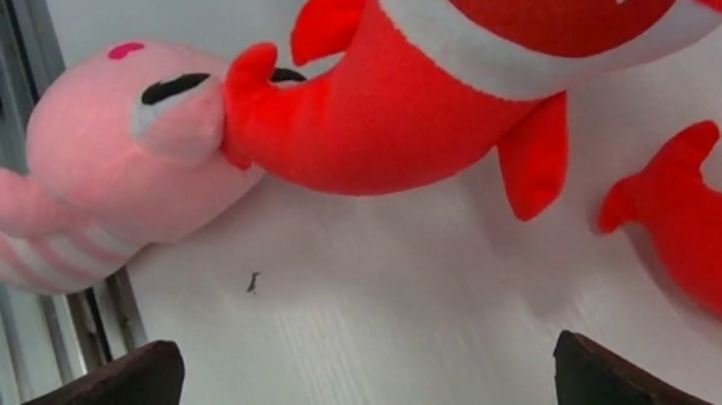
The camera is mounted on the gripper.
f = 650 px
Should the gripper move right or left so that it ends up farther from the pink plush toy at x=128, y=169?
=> Right.
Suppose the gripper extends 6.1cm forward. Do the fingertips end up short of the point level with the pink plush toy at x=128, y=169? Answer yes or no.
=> Yes.
